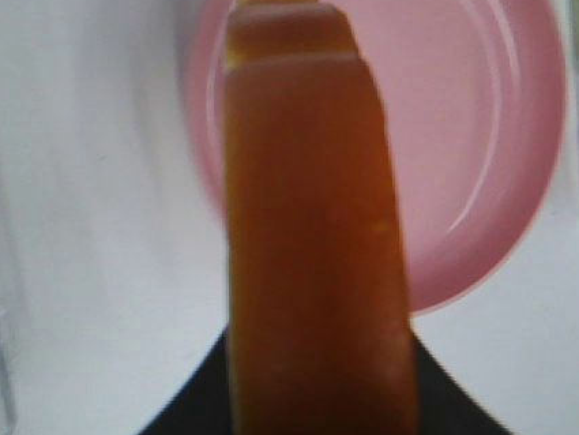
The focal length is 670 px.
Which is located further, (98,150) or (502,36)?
(502,36)

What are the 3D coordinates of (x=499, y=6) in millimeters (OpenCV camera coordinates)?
(115, -116, 360)

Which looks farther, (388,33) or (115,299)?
(388,33)

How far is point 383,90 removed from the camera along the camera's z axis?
348mm

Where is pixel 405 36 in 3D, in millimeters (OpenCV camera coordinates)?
(61, -96, 349)

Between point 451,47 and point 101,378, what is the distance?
244mm

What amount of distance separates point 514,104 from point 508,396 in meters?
0.170

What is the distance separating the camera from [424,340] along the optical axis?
37.6 centimetres

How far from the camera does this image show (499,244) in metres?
0.366

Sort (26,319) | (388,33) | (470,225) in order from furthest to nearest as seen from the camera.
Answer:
(470,225) > (388,33) > (26,319)

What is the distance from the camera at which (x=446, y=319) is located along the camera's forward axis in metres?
0.380

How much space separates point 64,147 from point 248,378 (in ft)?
0.845

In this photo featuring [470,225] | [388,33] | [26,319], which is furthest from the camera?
[470,225]

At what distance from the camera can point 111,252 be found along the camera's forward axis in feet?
1.034

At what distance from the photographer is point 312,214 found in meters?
0.068

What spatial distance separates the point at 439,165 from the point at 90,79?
0.608 ft

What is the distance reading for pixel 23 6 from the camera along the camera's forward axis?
0.293 metres

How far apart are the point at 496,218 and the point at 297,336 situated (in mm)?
325

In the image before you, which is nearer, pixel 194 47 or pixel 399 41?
pixel 194 47

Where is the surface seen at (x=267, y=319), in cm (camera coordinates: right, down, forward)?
(-0.2, 1.0, 6.8)

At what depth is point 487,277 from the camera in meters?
0.356

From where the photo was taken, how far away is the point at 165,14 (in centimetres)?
31.2
